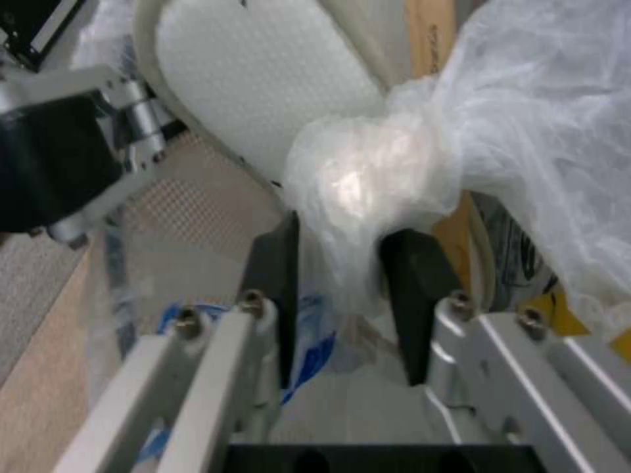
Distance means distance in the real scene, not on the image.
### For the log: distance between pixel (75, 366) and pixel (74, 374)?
around 1.1 centimetres

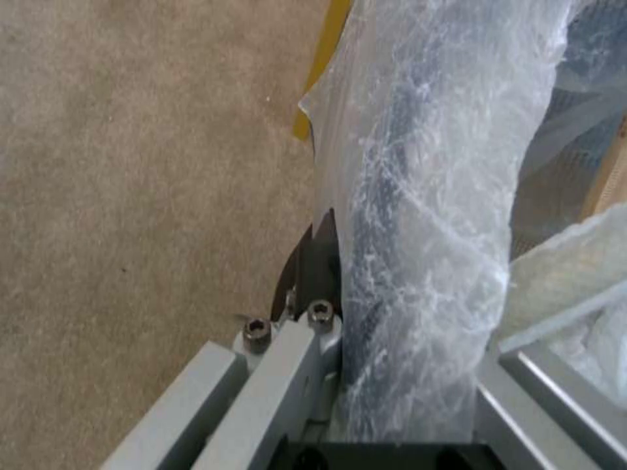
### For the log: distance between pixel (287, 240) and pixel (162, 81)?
around 27.3 centimetres

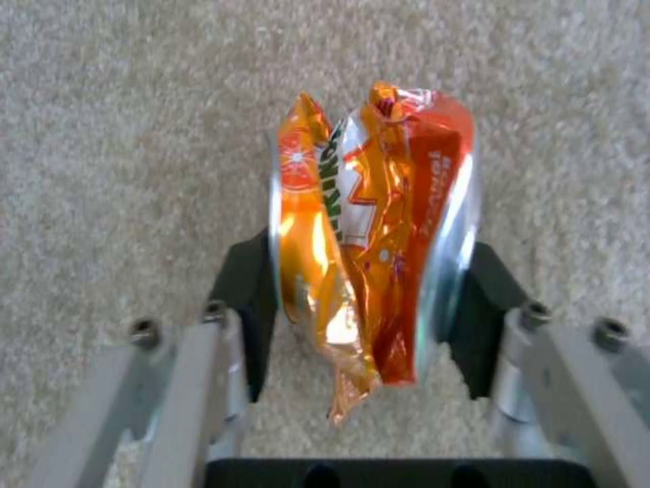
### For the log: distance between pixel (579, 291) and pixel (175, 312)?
around 16.9 centimetres

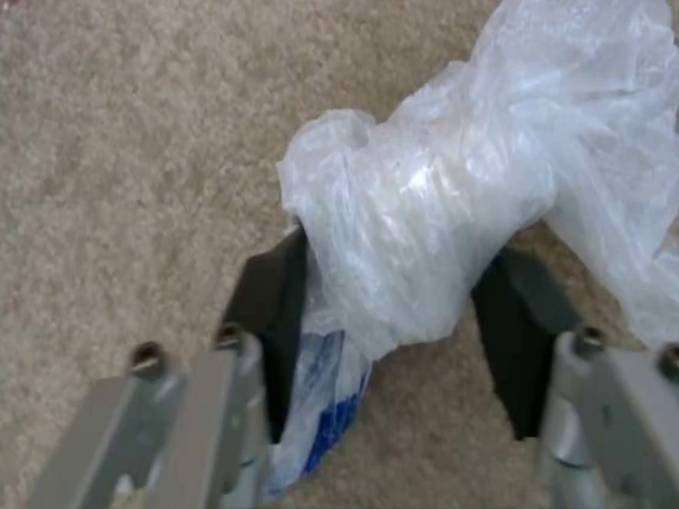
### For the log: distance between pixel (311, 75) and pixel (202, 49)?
around 5.6 centimetres

